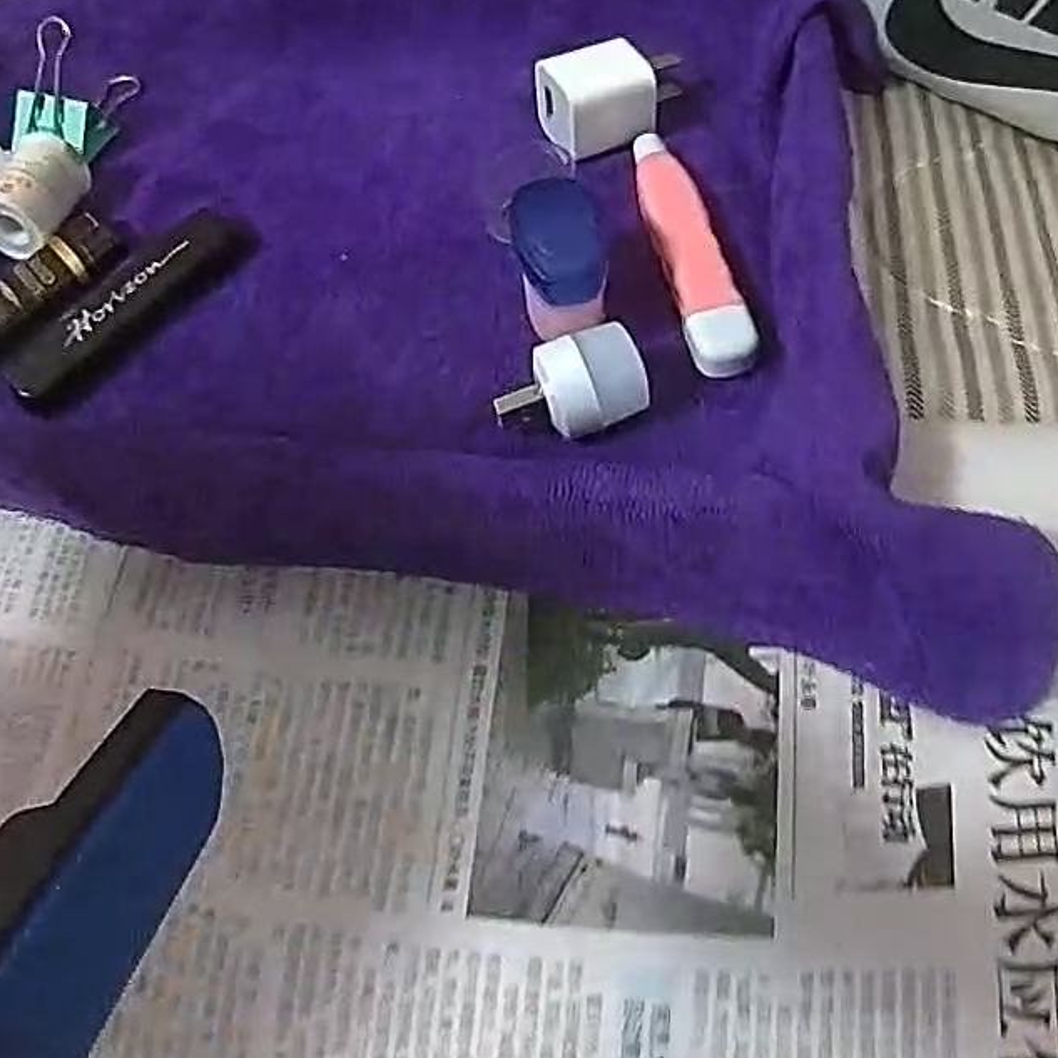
To slide the purple towel @ (345, 104) to the horizontal centre of the photo, which way should it move, right or left?
Options: right | left
Answer:
right
If a hook dragged the purple towel @ (345, 104) horizontally until it lined up with the picture's centre, would it move left or right?
Options: right | left
Answer:
right
